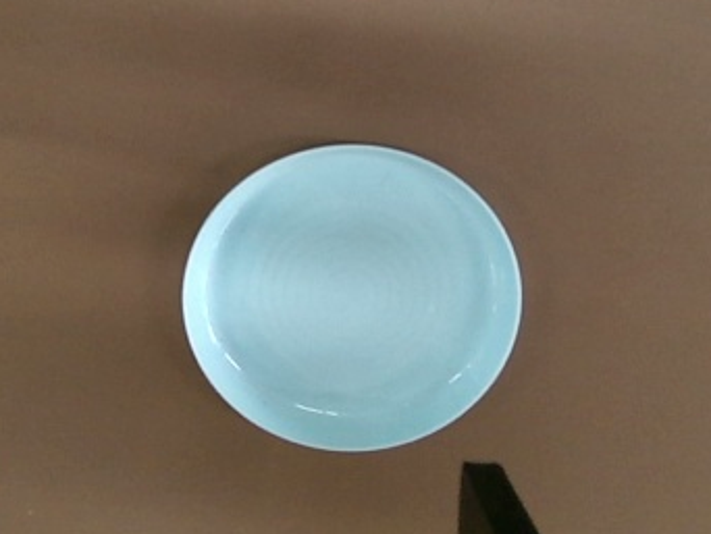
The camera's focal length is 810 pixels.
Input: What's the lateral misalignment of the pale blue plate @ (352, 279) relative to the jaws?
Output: 51 mm to the right
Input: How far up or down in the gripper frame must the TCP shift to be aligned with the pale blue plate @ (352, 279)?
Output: 26 mm down
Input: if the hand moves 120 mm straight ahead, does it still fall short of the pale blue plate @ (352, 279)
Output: yes
